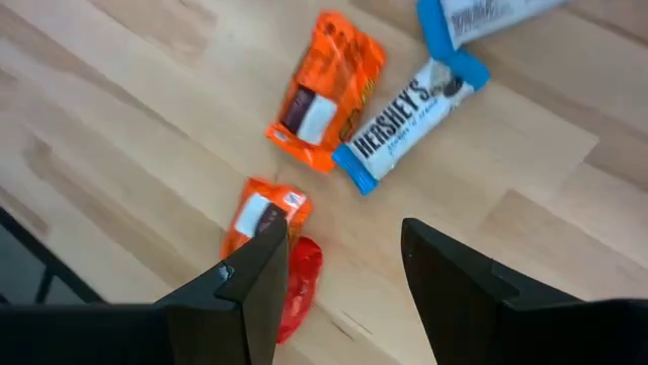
Euclidean the spot at pixel x=597, y=70–the spot at pixel x=400, y=28 (mm): 101
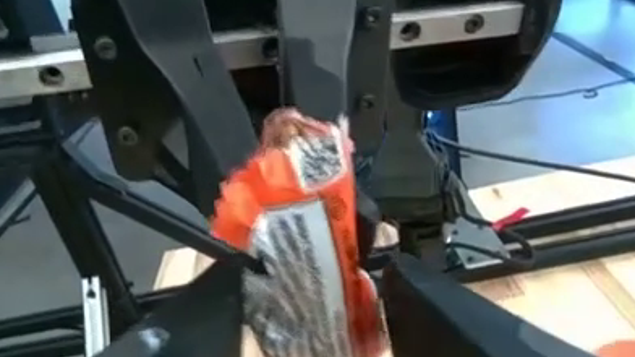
Euclidean the spot at pixel x=632, y=33–the spot at pixel x=511, y=33 (mm): 3826
